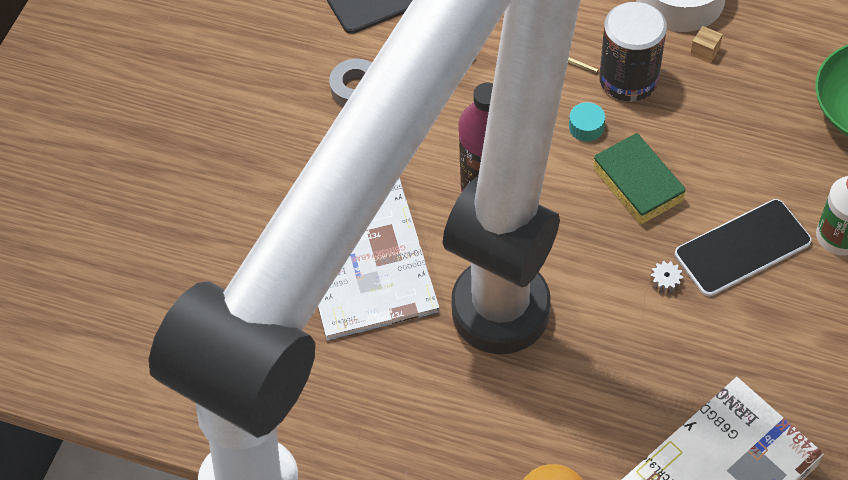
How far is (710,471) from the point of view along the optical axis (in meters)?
1.50

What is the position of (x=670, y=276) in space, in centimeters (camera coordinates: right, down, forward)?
(28.1, 4.2, 164.8)

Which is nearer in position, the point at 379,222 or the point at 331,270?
the point at 331,270

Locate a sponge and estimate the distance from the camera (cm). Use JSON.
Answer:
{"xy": [639, 178], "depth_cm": 170.7}

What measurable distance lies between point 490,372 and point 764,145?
1.489ft

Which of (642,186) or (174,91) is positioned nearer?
(642,186)

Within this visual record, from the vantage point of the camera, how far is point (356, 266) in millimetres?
1677

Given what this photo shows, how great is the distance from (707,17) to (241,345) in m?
1.01

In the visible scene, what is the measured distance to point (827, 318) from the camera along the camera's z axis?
1629mm

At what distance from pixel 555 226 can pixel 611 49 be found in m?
0.33

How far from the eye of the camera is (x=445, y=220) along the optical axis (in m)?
1.72

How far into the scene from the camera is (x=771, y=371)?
5.239 feet

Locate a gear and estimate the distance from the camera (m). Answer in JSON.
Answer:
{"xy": [666, 277], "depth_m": 1.648}

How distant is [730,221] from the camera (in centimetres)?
169.2

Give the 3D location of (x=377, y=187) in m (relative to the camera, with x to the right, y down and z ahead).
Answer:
(-0.035, -0.040, 1.087)

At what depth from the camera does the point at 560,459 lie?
5.094 feet

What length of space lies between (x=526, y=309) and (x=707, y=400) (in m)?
0.22

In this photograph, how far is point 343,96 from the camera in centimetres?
179.8

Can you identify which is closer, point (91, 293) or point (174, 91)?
point (91, 293)
